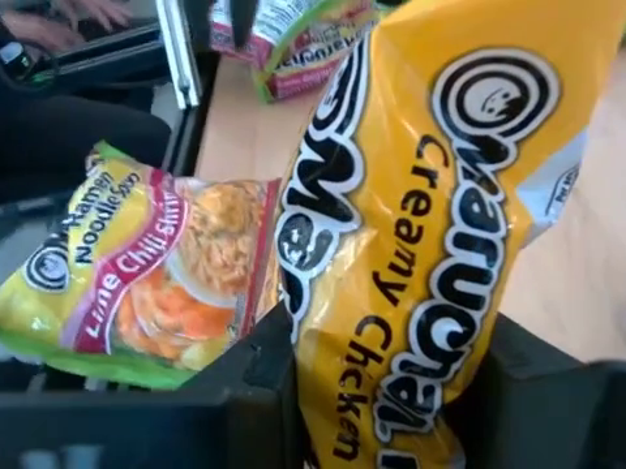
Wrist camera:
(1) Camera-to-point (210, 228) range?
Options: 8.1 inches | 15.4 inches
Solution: 8.1 inches
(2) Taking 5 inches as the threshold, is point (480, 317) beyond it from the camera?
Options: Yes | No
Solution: No
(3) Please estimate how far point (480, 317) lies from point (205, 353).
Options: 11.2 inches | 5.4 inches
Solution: 5.4 inches
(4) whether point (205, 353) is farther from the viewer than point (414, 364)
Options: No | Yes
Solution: Yes
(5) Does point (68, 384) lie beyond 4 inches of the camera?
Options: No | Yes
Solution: Yes
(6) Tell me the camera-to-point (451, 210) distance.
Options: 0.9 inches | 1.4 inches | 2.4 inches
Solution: 2.4 inches
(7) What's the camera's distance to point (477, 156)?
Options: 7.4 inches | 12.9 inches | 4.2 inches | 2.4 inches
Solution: 2.4 inches
